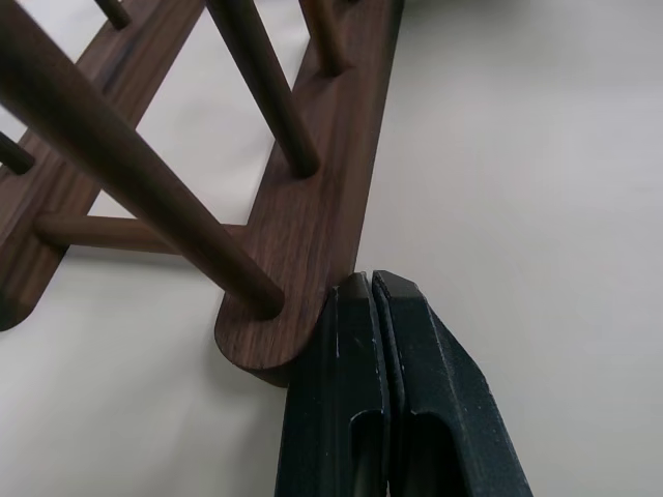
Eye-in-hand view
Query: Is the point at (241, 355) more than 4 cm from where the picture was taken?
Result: yes
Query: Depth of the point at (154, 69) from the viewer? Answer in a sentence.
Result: The estimated depth of the point at (154, 69) from the camera is 17.4 cm.
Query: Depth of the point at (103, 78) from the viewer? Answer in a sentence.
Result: The depth of the point at (103, 78) is 16.0 cm.
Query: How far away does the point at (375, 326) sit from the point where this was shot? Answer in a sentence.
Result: From the look of it, the point at (375, 326) is 7.0 cm from the camera.
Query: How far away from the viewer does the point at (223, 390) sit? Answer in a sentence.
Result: Measured from the camera, the point at (223, 390) is 9.8 cm away.
